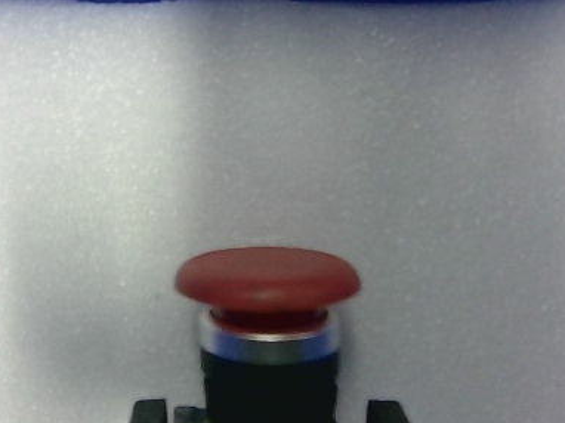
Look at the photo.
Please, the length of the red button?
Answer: about 4.0 centimetres
